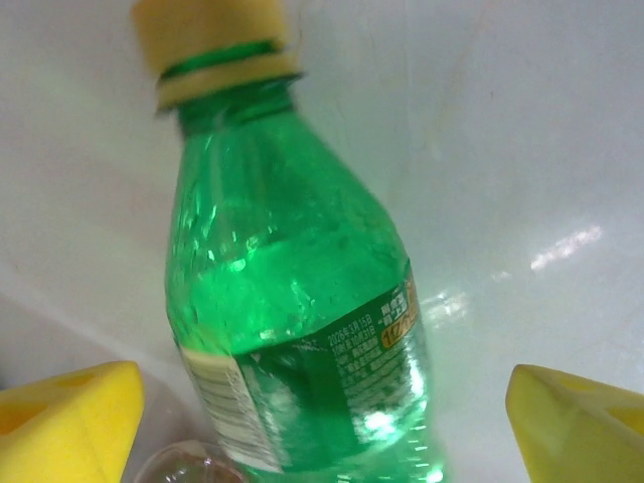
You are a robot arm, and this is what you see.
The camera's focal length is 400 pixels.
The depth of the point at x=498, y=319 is 12.7 cm.
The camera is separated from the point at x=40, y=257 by 15.6 cm.
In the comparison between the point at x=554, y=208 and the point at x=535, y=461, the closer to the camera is the point at x=535, y=461.
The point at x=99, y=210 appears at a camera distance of 14.2 cm.
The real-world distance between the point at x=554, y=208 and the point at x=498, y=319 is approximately 3.9 cm.
